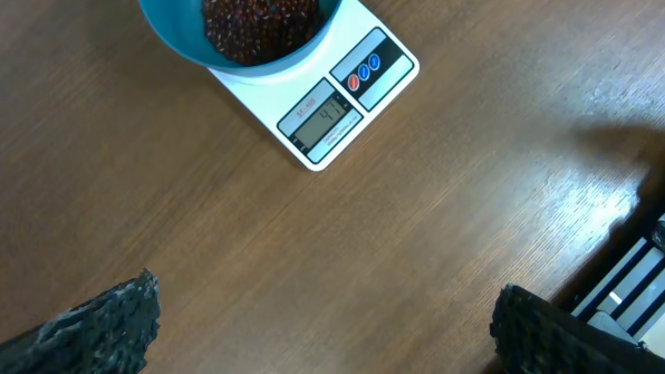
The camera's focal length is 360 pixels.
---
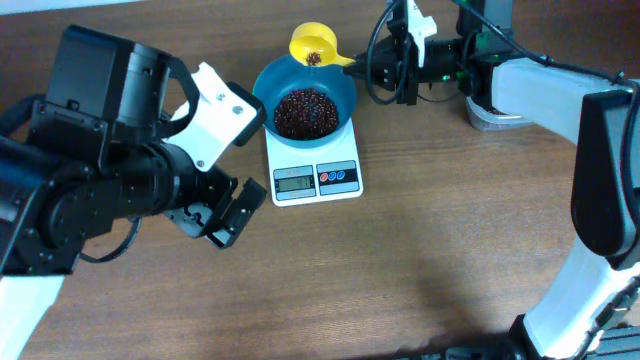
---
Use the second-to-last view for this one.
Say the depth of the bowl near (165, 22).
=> 29 centimeters
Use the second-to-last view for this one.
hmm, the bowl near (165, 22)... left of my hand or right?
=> left
